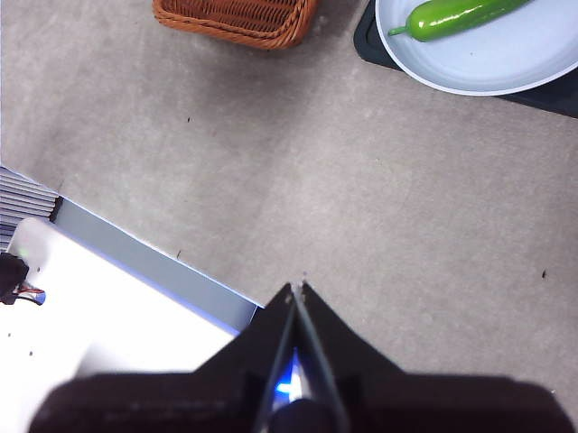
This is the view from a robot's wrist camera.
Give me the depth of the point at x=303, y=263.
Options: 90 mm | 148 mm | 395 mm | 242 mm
395 mm
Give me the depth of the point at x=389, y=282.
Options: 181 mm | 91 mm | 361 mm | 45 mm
361 mm
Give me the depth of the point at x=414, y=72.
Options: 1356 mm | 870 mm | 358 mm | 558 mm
358 mm
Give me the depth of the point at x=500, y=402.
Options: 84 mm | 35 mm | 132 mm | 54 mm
54 mm
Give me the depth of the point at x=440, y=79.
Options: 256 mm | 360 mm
360 mm
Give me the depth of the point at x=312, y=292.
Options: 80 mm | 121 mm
121 mm
